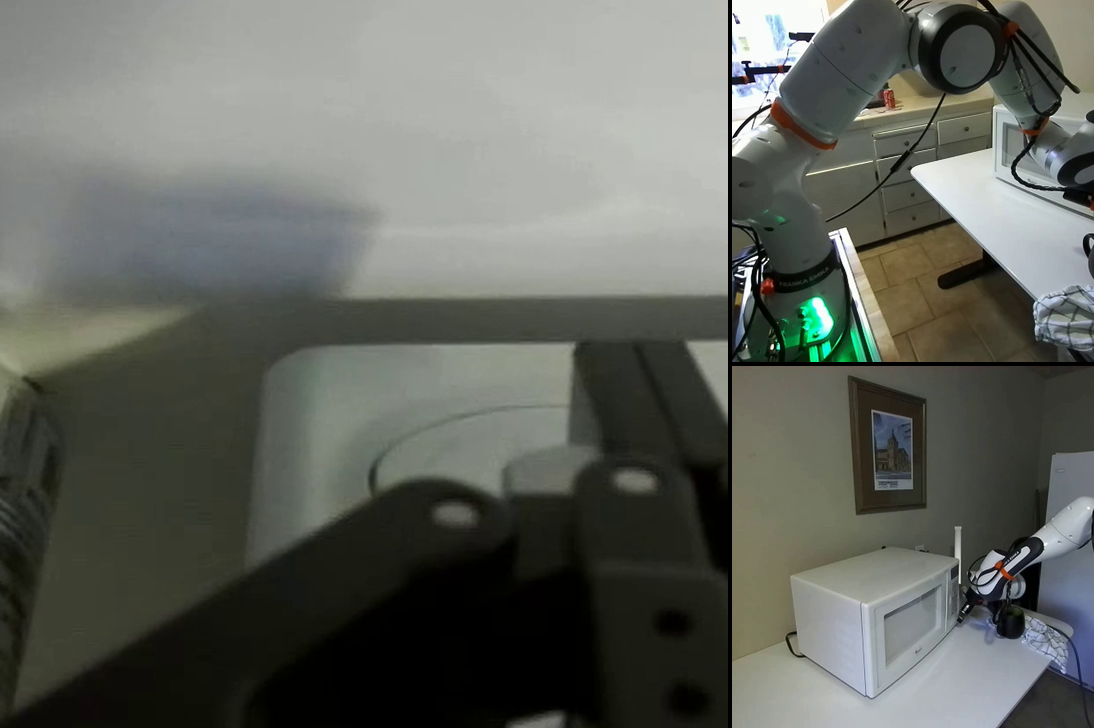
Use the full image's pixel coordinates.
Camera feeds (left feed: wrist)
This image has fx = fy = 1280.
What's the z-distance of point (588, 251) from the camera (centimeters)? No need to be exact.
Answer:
22 cm
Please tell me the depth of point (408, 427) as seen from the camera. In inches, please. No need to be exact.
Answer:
8 in
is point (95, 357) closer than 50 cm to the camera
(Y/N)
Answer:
Y
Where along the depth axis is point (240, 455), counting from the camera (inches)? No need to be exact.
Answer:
10 in
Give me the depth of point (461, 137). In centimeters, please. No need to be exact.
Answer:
20 cm
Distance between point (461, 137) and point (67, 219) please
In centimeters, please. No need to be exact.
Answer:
7 cm
